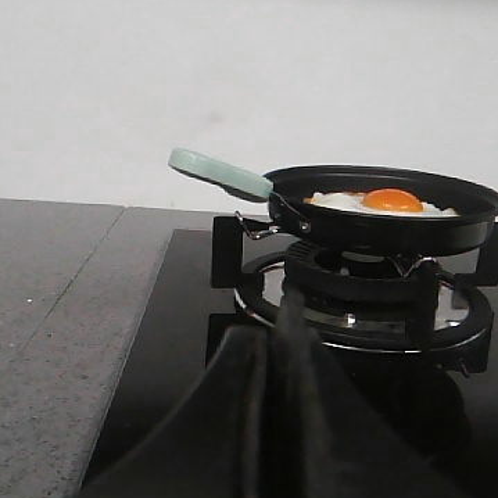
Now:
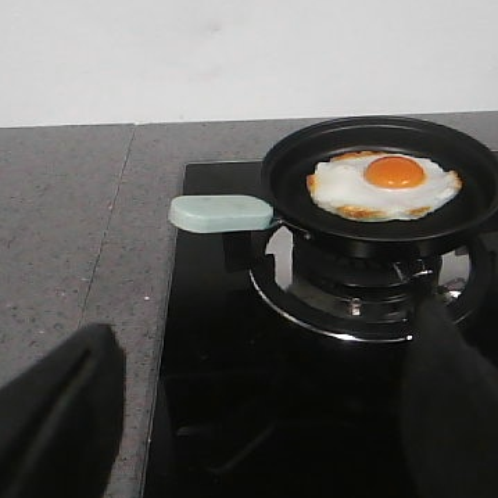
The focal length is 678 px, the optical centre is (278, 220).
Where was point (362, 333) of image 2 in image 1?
[357, 338]
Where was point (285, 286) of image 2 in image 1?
[273, 301]
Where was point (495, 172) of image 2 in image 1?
[495, 202]
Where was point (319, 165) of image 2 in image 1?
[316, 194]
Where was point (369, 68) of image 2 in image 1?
hidden
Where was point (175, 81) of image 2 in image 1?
hidden
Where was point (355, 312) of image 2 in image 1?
[350, 324]
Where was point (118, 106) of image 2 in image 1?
[111, 187]
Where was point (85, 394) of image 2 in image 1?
on the gripper
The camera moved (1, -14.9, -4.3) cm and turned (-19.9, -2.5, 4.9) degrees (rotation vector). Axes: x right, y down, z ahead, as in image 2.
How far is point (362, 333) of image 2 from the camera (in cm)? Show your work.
Same point in image 1: (357, 338)
Lens distortion: small
Corrected for the turn = (357, 338) rotated by (19.9, 2.5, -4.9) degrees = (387, 92)
Parallax in y = 92 - 333 = -241 px
Pixels from centre = 92 - 220 = -128 px
Depth = (focal length · move down - pixels from centre · move ahead) / parallax = (678 · (-14.9) - (-128) · (-4.3)) / (-241) = (-10102.2 - 550.4) / (-241) = -10652.6 / (-241) = 44.2 cm
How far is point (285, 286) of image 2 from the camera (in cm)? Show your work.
Same point in image 1: (273, 301)
Lens distortion: small
Corrected for the turn = (273, 301) rotated by (19.9, 2.5, -4.9) degrees = (300, 61)
Parallax in y = 61 - 286 = -225 px
Pixels from centre = 61 - 220 = -159 px
Depth = (focal length · move down - pixels from centre · move ahead) / parallax = (678 · (-14.9) - (-159) · (-4.3)) / (-225) = (-10102.2 - 683.7) / (-225) = -10785.9 / (-225) = 47.9 cm
